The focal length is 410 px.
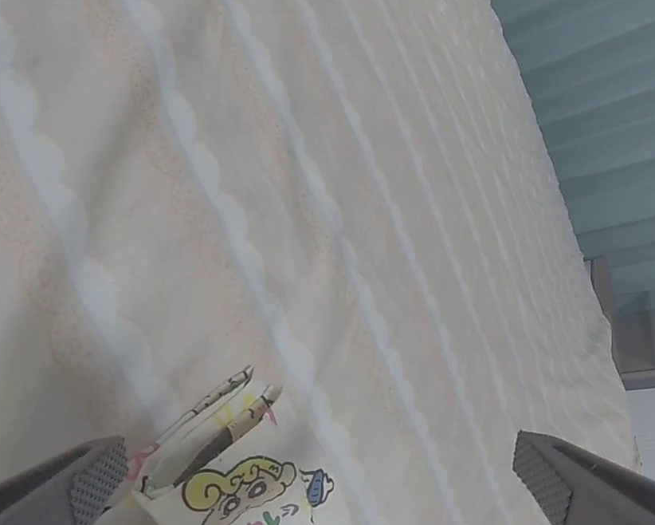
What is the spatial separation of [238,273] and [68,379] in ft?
0.31

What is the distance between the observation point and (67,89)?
0.15 meters

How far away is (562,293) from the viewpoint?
2.639 ft

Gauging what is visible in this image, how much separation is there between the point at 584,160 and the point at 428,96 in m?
1.15

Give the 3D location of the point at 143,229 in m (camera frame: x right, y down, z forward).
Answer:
(-0.080, -0.014, 0.170)

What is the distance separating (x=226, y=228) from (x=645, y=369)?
160.6 cm

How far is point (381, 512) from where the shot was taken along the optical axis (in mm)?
253

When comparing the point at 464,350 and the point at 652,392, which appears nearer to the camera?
the point at 464,350

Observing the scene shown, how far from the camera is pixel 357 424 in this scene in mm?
252

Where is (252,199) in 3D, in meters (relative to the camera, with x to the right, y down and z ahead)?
(-0.041, -0.034, 0.221)

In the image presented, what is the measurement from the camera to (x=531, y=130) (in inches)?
35.51

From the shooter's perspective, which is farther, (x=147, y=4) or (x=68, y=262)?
(x=147, y=4)

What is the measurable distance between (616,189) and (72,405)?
1608mm

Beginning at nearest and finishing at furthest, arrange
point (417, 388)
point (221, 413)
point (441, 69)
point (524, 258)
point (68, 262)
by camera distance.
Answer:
point (68, 262) → point (221, 413) → point (417, 388) → point (441, 69) → point (524, 258)

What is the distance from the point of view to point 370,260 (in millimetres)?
292

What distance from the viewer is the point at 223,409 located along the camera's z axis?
0.18 metres

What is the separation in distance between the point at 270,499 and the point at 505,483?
14.38 inches

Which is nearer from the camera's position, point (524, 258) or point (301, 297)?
point (301, 297)

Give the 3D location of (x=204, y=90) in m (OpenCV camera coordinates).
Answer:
(-0.067, -0.093, 0.207)

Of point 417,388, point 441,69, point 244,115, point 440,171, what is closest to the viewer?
point 244,115

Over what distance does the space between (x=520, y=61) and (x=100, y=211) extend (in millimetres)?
1463

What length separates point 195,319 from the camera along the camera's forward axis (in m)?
0.18

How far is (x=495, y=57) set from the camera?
0.78 meters
